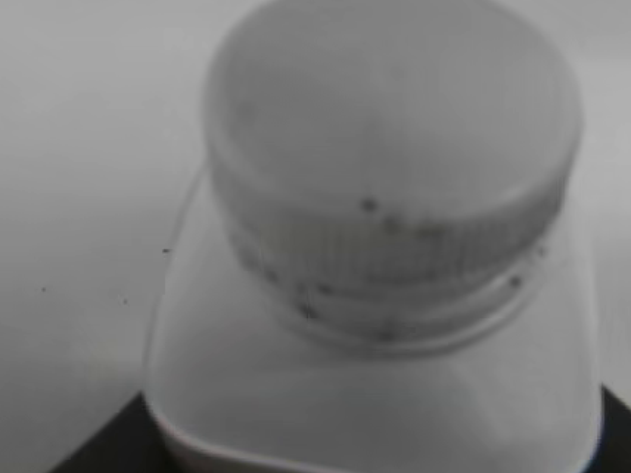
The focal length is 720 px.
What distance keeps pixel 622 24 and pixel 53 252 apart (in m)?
0.178

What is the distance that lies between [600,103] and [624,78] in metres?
0.013

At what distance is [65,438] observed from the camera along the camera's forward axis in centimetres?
16.4

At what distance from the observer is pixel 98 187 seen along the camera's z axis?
198 millimetres

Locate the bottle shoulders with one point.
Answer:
(369,414)

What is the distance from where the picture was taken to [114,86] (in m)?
0.216

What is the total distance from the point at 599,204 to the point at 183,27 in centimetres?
13.6

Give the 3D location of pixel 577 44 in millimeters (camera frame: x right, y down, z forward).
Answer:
(79, -58, 212)

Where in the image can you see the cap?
[391, 128]

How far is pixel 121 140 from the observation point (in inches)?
8.12

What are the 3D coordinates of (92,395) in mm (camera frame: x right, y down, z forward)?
(-50, 35, 169)

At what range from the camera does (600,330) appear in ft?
0.549

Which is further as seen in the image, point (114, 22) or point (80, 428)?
point (114, 22)

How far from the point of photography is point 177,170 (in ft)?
0.657

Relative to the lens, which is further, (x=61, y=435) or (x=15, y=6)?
(x=15, y=6)

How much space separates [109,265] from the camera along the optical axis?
0.186 m

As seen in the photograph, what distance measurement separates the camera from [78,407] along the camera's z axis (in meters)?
0.168

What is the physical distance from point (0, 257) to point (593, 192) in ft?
0.498
